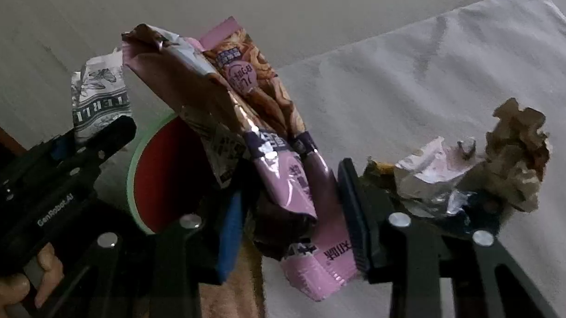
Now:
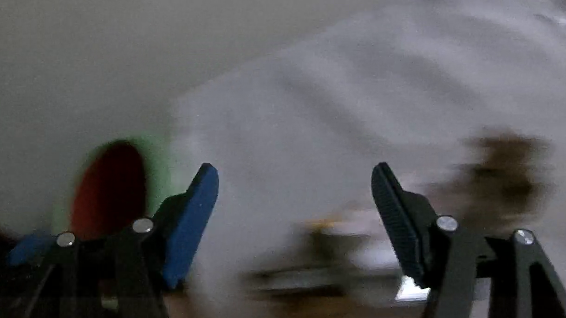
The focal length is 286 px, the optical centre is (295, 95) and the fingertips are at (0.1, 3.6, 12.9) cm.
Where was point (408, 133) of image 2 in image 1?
[449, 112]
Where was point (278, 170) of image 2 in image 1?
[342, 134]
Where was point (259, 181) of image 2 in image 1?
[326, 142]
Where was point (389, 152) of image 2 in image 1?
[432, 125]
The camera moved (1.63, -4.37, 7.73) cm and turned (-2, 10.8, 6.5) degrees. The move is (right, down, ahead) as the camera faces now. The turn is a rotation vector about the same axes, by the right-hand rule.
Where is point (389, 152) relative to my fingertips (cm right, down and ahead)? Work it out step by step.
Same point in image 1: (432, 125)
Lens distortion: large, but it mostly cancels out here
Corrected for the turn = (432, 125) rotated by (2, -10.8, -6.5) degrees = (372, 102)
Parallax in y = 102 − 152 = -50 px
Pixels from centre = 102 − 95 = 7 px
Depth = (focal length × move down − pixels from centre × move ahead) ÷ parallax = (286 × (-4.37) − 7 × 7.73) ÷ (-50) = (-1249.82 − 54.11) ÷ (-50) = -1303.93 ÷ (-50) = 26.1 cm
Right of the camera ≈ 9.0 cm
Down from the camera ≈ 5.4 cm
From the fingertips = (right, down, depth) − fingertips = (9.0, 5.4, 26.1) − (0.1, 3.6, 12.9) = (8.9, 1.8, 13.2) cm
If I closed now, would that point be between the fingertips? no
